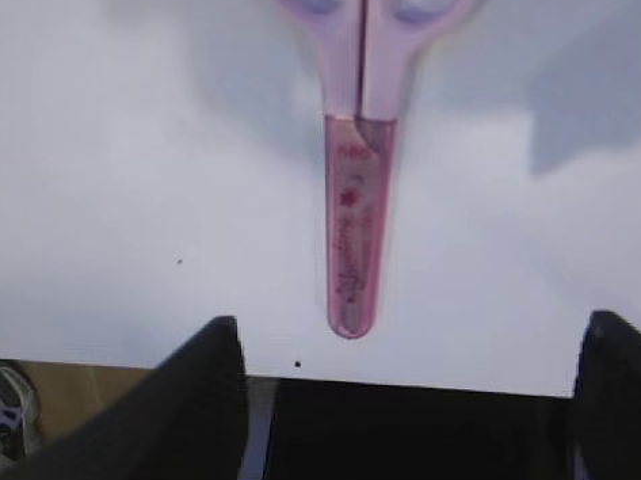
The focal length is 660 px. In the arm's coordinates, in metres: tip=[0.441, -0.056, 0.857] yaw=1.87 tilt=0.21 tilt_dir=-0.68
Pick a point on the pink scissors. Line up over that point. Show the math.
Pink scissors: at (362, 98)
Spot straight below the gripper: (445, 165)
Offset right in the image ≈ -0.021 m
Offset up in the image ≈ 0.019 m
Image right, in the arm's axes = (cos(yaw), sin(yaw)) = (cos(1.87), sin(1.87)) = (-0.295, 0.956)
Image up, in the arm's axes = (-sin(yaw), cos(yaw)) = (-0.956, -0.295)
Move = offset right × image right + offset up × image up = -0.021 × (-0.295, 0.956) + 0.019 × (-0.956, -0.295) = (-0.012, -0.026) m
Goal = tip + move = (0.441, -0.056) + (-0.012, -0.026) = (0.429, -0.082) m
Length of the move = √((-0.012)² + (-0.026)²) = 0.029 m
Lined up to begin with (within 0.02 m)? 0.029 ≥ 0.02, so no
